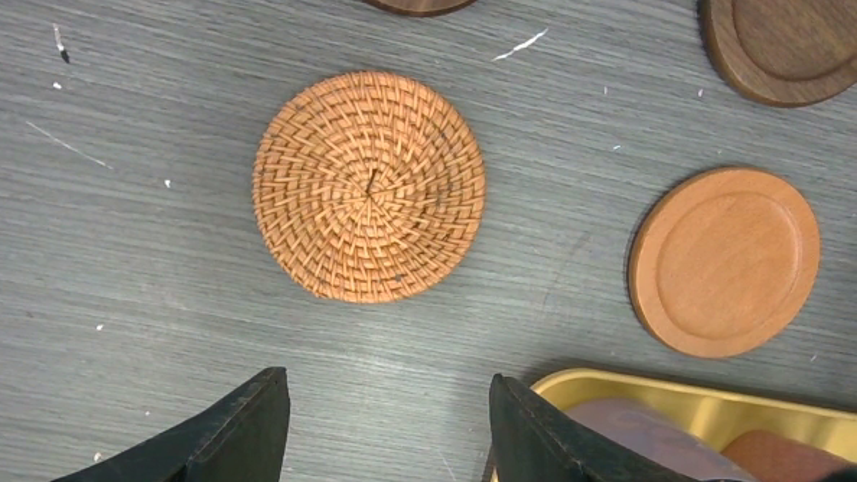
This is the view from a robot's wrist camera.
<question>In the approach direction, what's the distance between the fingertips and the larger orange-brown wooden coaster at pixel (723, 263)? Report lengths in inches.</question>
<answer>Roughly 4.1 in.</answer>
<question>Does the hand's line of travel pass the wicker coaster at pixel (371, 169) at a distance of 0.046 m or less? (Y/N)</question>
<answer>Y.</answer>
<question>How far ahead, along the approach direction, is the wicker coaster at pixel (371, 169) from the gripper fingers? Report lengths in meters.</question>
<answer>Roughly 0.118 m.</answer>
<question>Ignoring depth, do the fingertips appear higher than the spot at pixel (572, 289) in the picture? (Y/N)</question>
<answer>N.</answer>
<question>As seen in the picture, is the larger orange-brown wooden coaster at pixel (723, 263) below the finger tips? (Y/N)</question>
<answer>N.</answer>
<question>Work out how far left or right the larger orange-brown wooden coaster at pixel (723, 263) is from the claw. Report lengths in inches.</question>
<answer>6.1 in right.</answer>
